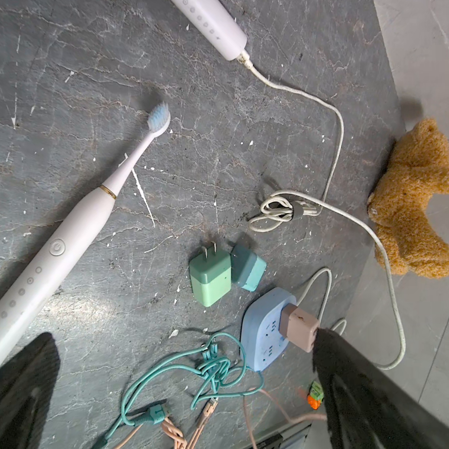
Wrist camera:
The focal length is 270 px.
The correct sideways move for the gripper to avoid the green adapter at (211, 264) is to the left.
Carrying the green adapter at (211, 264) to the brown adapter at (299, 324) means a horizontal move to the right in the frame.
